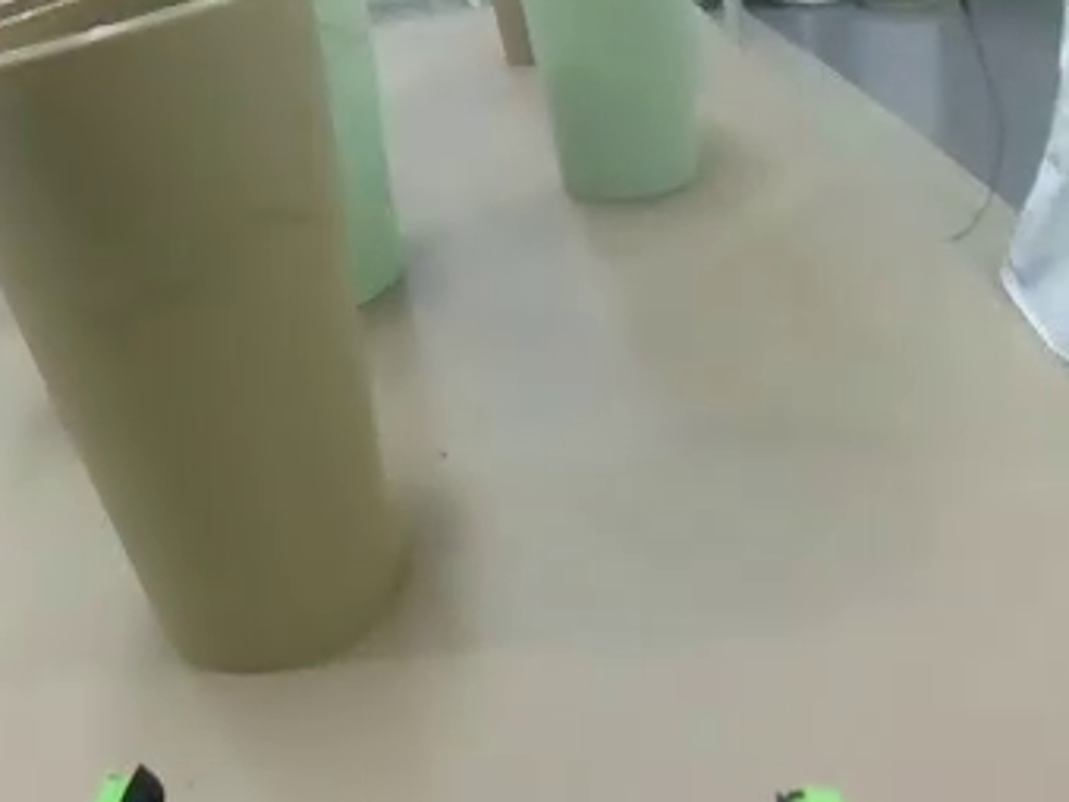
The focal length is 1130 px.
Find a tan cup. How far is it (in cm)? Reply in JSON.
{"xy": [133, 133], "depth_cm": 19.9}
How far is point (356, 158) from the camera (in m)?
0.43
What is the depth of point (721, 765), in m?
0.23
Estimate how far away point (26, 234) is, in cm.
21.5
